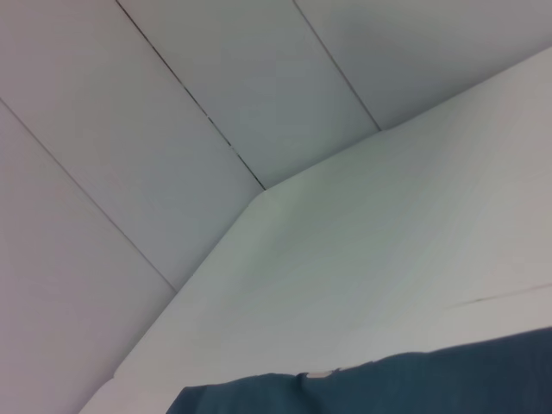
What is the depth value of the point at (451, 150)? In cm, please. 76.3 cm
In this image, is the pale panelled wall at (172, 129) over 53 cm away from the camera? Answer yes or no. yes
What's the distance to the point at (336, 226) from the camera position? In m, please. 0.809 m
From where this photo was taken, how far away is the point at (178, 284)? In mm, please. 1097 mm
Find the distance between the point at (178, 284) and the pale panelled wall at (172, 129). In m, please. 0.356 m
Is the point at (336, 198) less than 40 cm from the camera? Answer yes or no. no
